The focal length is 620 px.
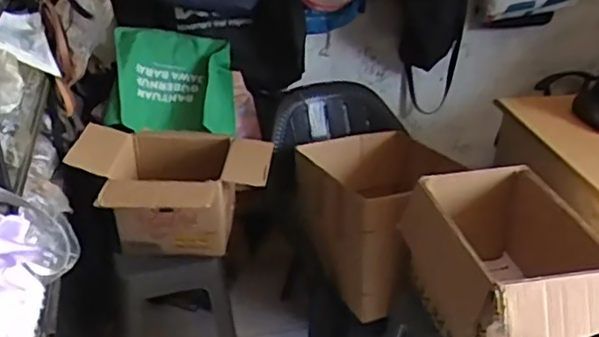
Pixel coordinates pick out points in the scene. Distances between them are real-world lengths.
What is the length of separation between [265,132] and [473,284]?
0.933 meters

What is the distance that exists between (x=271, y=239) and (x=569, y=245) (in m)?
0.845

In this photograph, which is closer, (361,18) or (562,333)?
(562,333)

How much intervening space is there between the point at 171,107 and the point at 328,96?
50.4 cm

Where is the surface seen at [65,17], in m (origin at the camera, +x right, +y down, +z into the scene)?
(-0.544, -0.350, 1.438)

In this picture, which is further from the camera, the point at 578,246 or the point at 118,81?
the point at 118,81

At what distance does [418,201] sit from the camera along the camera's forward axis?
4.600ft

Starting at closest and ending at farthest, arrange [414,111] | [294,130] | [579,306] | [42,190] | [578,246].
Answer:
[579,306]
[42,190]
[578,246]
[294,130]
[414,111]

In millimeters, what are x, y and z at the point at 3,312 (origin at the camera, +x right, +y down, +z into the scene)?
(-364, 178, 762)

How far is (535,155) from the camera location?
1.636m

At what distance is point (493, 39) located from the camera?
228.8 centimetres

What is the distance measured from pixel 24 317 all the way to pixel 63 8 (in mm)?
874

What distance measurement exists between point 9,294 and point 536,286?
32.92 inches

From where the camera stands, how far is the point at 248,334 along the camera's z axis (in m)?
1.928

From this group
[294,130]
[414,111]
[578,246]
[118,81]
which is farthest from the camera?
[414,111]

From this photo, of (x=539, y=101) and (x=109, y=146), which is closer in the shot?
(x=109, y=146)

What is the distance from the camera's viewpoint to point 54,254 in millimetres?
1168

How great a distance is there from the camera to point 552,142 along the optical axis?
5.480ft

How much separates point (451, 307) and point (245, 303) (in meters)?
0.885

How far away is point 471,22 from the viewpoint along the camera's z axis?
7.298ft

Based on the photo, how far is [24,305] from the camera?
788 mm

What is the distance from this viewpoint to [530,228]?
1491 millimetres

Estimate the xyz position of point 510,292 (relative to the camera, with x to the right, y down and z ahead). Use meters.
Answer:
(0.368, 0.217, 1.078)
